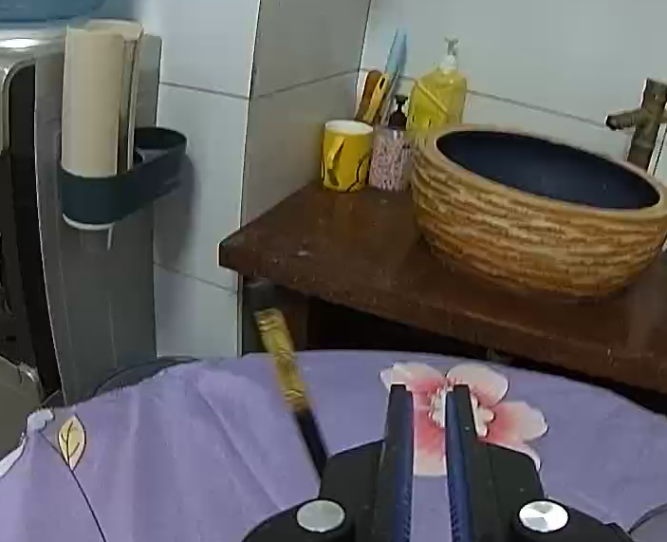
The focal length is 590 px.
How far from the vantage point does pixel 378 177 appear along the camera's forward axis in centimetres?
99.4

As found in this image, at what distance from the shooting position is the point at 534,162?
907 mm

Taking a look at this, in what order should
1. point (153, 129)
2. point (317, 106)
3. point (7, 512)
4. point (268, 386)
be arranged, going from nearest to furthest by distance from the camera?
point (7, 512) < point (268, 386) < point (153, 129) < point (317, 106)

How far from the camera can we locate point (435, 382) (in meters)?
0.541

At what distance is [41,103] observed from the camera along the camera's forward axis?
589 millimetres

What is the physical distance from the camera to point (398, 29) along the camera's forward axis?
0.977 meters

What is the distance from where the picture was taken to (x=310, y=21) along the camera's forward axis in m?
0.830

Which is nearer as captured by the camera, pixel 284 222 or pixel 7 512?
pixel 7 512

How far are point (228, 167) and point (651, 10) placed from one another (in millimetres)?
749

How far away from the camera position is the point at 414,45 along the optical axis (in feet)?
3.334

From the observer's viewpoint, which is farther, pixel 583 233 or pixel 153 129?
pixel 153 129

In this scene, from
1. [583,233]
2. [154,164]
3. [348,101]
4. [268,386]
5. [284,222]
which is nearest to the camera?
[268,386]

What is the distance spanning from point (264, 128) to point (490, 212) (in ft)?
1.140

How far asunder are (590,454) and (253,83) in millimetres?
599

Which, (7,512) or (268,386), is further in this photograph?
(268,386)

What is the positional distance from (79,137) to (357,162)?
1.640ft

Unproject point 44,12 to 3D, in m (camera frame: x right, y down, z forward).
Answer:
(-0.377, -0.314, 0.620)

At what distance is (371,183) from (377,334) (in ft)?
0.979

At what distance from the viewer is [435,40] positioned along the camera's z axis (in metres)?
0.997

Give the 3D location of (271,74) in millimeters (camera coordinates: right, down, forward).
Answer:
(-91, -270, 779)

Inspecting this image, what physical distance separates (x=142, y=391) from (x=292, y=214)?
1.485 ft

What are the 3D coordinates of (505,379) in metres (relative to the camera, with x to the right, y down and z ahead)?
(0.168, 0.109, 0.555)

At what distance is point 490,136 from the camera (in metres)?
0.903
